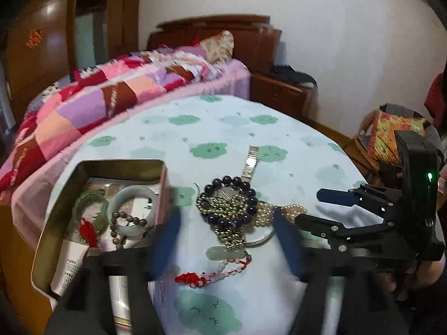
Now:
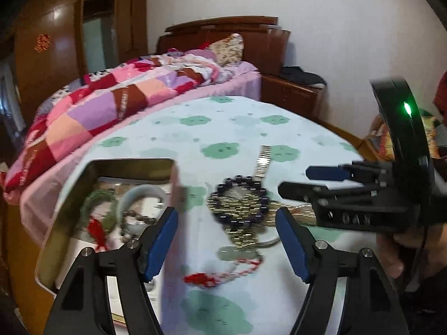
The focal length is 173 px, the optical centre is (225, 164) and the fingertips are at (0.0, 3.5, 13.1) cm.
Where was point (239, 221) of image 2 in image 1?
[229, 222]
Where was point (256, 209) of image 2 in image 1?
[245, 209]
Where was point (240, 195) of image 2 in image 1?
[229, 196]
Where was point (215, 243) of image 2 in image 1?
[204, 243]
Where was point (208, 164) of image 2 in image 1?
[197, 164]
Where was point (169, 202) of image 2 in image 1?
[159, 202]
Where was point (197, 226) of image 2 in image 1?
[186, 226]
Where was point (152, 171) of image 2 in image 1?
[141, 172]
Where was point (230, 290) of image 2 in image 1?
[220, 289]
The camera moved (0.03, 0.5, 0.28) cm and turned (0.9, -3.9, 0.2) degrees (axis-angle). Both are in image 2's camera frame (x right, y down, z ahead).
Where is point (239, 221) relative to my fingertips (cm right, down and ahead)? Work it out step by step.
Match in image 1: (229, 222)
Lens distortion: small
Corrected for the turn = (229, 222) rotated by (-0.9, 3.9, -0.2) degrees = (241, 225)
Shift in y = 225 - 221 = 4 px, too small to triangulate
Depth by eye ~ 17.6 cm
Right of the camera ~ 1.5 cm
Down from the camera ~ 6.1 cm
Offset = (right, down, depth) - fingertips = (1.5, 6.1, 17.6) - (0.0, 3.5, 13.1) = (1.5, 2.6, 4.5) cm
Between the fingers? no
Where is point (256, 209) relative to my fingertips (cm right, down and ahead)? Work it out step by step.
Match in image 1: (245, 209)
Lens distortion: small
Corrected for the turn = (245, 209) rotated by (-0.9, 3.9, -0.2) degrees = (257, 212)
Shift in y = 212 - 209 = 3 px, too small to triangulate
Depth by eye ~ 19.4 cm
Right of the camera ~ 3.6 cm
Down from the camera ~ 5.2 cm
Offset = (right, down, depth) - fingertips = (3.6, 5.2, 19.4) - (0.0, 3.5, 13.1) = (3.6, 1.7, 6.3) cm
Between the fingers? no
